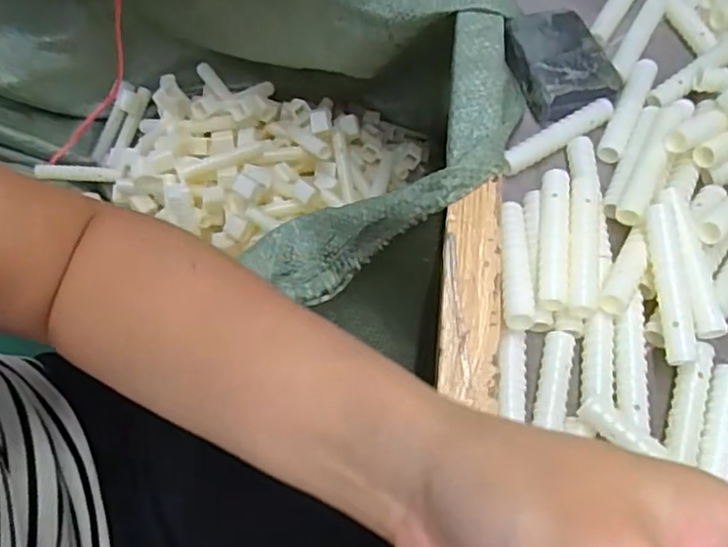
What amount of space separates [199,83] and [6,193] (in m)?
0.429

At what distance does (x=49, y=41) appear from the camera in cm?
61.3

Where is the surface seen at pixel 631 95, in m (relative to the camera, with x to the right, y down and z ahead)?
(0.163, -0.109, 0.363)

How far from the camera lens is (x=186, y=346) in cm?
23.4

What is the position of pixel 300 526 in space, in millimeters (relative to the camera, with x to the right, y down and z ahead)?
(-45, 179, 420)

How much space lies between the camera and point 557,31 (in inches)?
14.60

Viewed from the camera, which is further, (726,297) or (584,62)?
(584,62)

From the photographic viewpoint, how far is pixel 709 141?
326 millimetres

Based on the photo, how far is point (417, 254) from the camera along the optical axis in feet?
1.212

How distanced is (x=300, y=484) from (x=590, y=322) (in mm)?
165

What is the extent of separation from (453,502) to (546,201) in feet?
0.662

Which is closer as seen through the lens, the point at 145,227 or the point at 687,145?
the point at 145,227

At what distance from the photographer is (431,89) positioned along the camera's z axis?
714 mm

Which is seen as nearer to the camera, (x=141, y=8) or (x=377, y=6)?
(x=377, y=6)

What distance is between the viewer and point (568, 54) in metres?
0.362

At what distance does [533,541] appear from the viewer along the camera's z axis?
138 mm

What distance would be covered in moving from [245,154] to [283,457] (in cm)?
41.1

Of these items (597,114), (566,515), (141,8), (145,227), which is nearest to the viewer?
(566,515)

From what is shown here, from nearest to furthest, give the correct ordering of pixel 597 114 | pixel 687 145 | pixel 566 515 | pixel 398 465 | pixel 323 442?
pixel 566 515 → pixel 398 465 → pixel 323 442 → pixel 687 145 → pixel 597 114

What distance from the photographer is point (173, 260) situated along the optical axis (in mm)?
261

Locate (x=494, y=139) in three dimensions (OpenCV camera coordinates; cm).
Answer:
(7.1, -7.3, 32.6)

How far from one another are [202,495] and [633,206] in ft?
1.077

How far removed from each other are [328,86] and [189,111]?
199 millimetres
